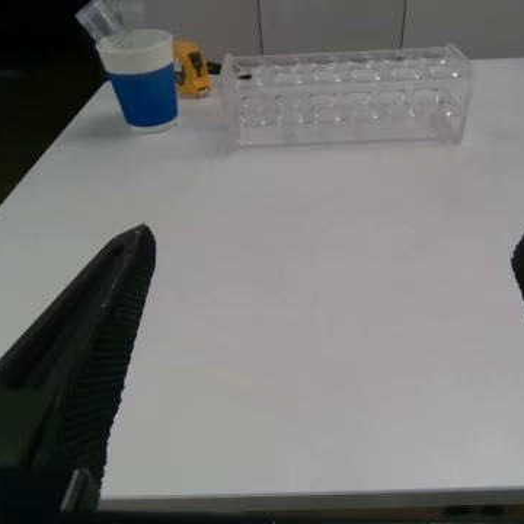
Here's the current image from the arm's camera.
Q1. Work out how far the blue-banded paper cup is from the camera's viewpoint. I need it in centimeters.
A1. 46.6 cm

Q2. How long is the blue-banded paper cup, as best you can tell in centimeters?
A2. 10.7 cm

Q3. Would a 10 cm slot accommodate the blue-banded paper cup widthwise? Return a boolean.
A3. true

Q4. From the camera, how far is the yellow tape measure in centimeters?
A4. 58.2 cm

